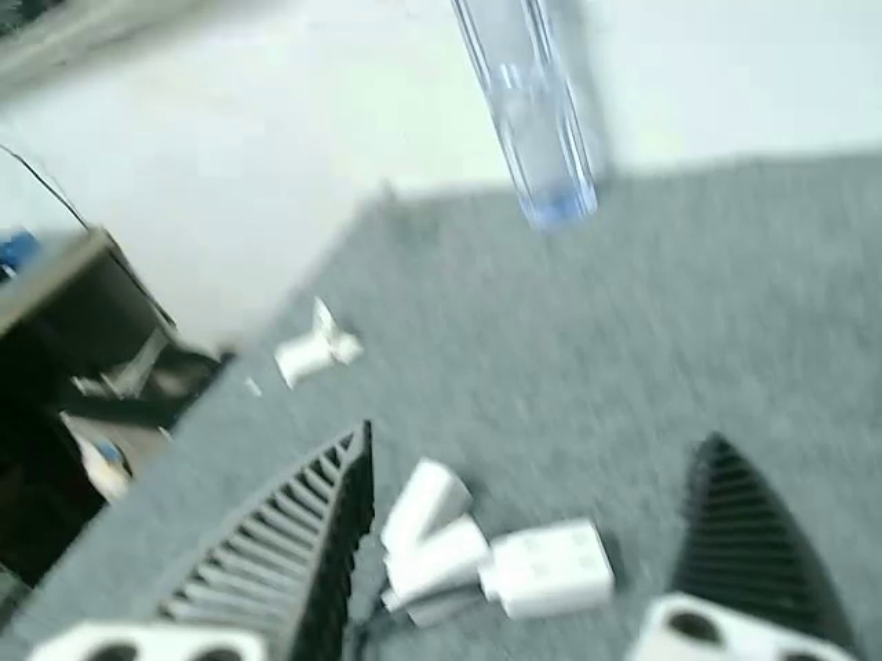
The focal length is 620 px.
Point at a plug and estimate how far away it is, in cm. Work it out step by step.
Pixel: (553, 570)
Endpoints: (481, 585), (607, 558)
Span in the image = sqrt((607 - 481)**2 + (585 - 558)**2) = 129 px
Actual span ~ 5.8 cm
Depth = focal length * actual span / span in the image = 620 * 5.8 / 129 = 27.9 cm
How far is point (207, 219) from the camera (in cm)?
83.7
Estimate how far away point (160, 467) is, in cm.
49.3
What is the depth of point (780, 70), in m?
0.44
